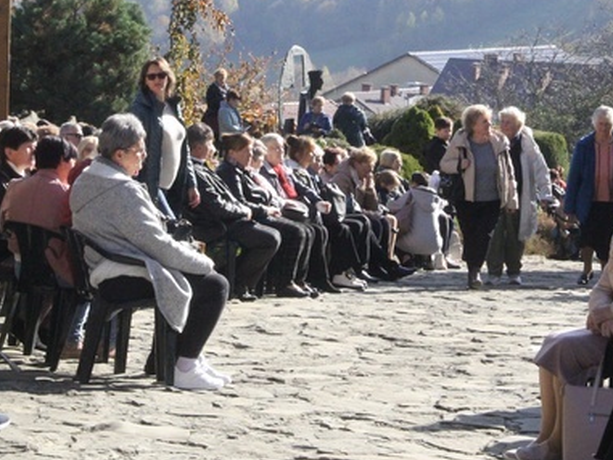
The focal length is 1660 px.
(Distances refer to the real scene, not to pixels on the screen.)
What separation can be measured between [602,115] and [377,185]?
4.07 meters

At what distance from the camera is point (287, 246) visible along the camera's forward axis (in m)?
13.7

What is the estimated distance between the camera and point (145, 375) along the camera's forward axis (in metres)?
9.44

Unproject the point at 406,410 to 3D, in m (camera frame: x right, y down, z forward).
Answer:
(0.52, 0.95, 8.76)

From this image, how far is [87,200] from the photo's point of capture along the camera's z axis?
882 centimetres

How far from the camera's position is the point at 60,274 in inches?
364

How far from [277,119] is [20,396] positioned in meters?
23.7

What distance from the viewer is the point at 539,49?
58.4 metres

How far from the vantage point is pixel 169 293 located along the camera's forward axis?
28.9 ft

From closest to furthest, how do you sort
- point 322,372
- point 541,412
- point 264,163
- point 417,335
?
point 541,412 < point 322,372 < point 417,335 < point 264,163

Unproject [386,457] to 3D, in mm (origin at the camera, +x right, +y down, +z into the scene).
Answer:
(363, 1027, 7550)

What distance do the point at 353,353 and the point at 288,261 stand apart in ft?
10.1

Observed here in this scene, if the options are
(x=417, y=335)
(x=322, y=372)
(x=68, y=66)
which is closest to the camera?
(x=322, y=372)

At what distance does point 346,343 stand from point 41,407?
334 centimetres

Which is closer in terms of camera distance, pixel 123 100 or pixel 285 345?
pixel 285 345

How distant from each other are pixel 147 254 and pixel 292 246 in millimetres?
4904

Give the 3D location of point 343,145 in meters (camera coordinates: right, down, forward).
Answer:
(0.51, -1.17, 23.09)

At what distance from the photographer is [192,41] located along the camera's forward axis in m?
29.1

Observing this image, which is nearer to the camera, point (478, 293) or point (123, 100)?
point (478, 293)

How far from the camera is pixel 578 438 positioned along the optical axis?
7.10 m

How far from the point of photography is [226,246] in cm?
1286

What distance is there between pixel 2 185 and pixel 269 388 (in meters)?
2.01

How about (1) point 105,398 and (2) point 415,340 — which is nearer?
(1) point 105,398
